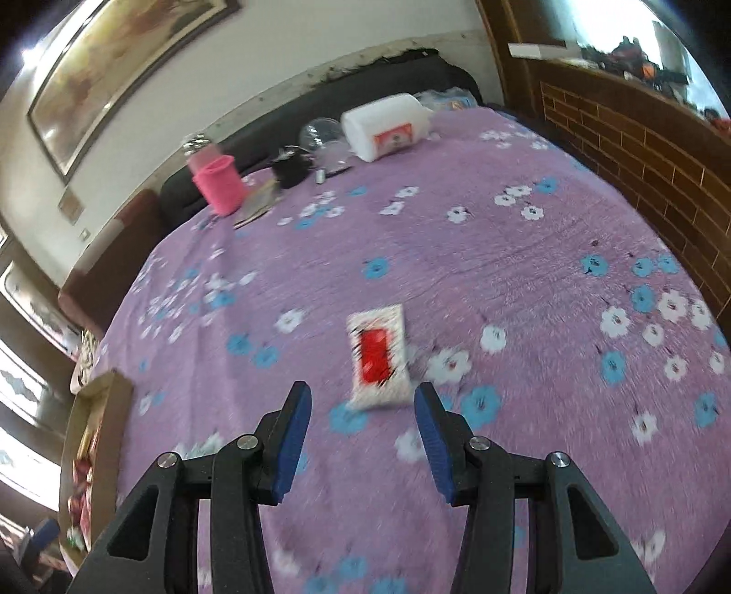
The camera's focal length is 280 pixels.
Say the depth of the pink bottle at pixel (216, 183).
43.1 cm
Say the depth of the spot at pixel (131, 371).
30.4 cm
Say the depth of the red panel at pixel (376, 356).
17.5 cm
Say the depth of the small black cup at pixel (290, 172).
42.3 cm
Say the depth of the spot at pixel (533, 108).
80.6 cm
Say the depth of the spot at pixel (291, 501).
14.3 cm
